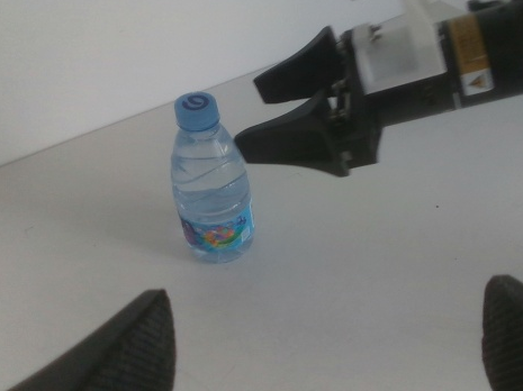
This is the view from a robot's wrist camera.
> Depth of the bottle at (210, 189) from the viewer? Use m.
0.417 metres
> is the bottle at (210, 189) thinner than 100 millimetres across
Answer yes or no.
Yes
